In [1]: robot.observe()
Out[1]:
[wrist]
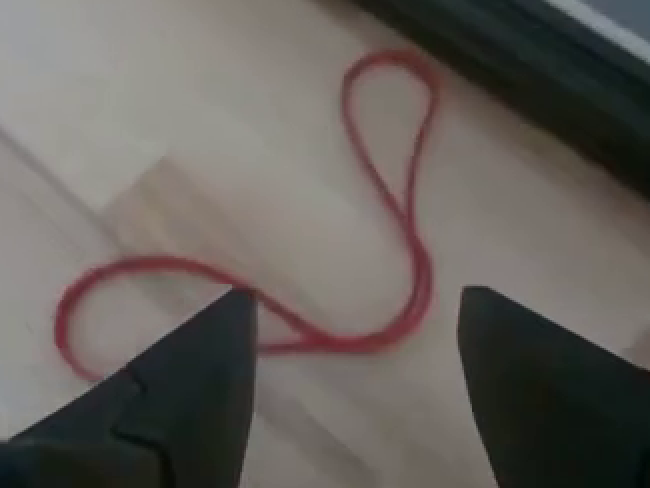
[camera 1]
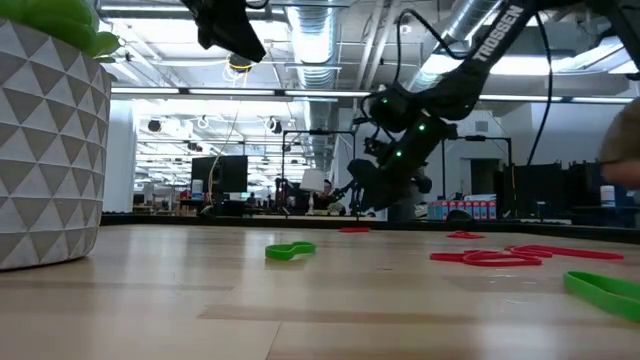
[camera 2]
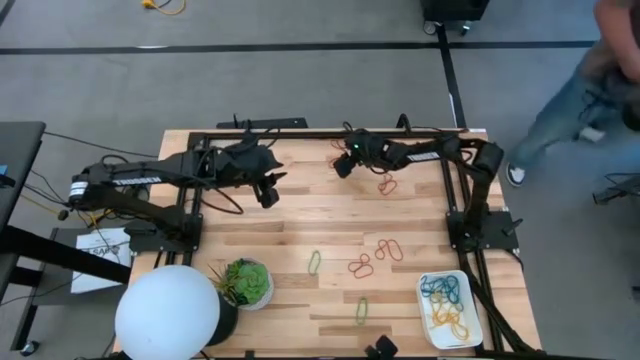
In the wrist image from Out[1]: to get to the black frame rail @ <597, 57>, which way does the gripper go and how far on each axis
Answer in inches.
2.6 in right, 1.3 in up, 2.8 in forward
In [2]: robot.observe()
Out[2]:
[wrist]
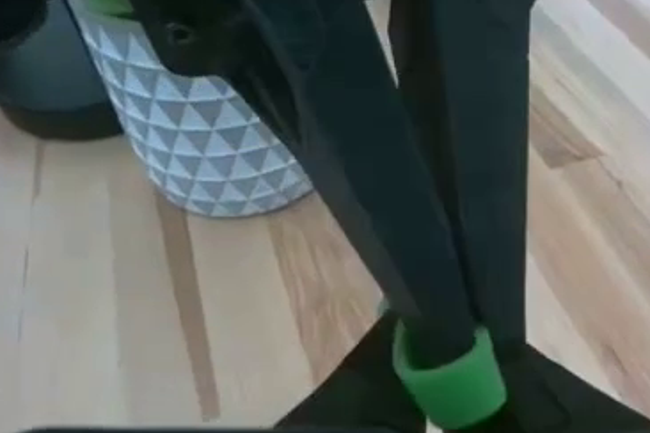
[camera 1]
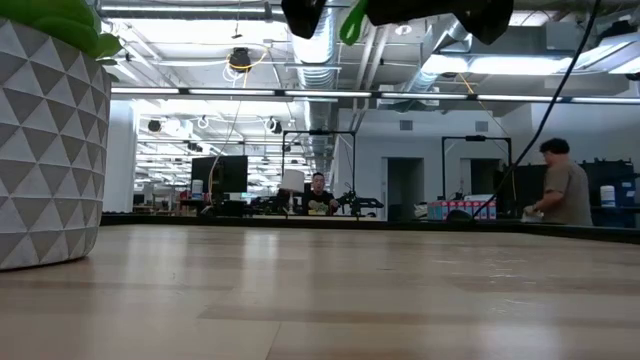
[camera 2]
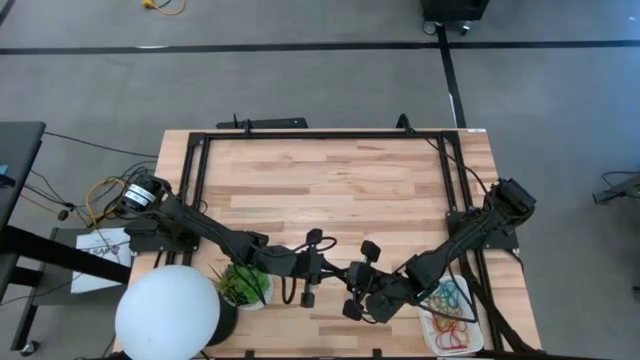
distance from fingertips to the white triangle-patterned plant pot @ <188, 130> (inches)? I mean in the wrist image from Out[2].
about 8.4 in
